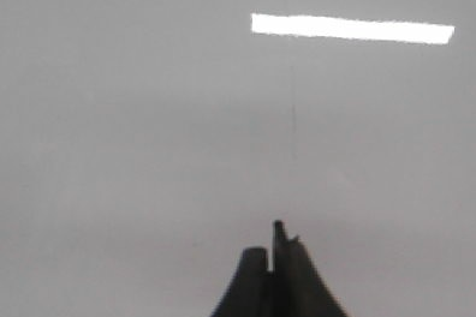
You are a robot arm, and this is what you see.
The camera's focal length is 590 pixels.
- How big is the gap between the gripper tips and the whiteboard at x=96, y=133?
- About 21.6 cm.
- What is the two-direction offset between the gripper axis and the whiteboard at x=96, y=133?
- 9.3 cm left, 4.0 cm down.
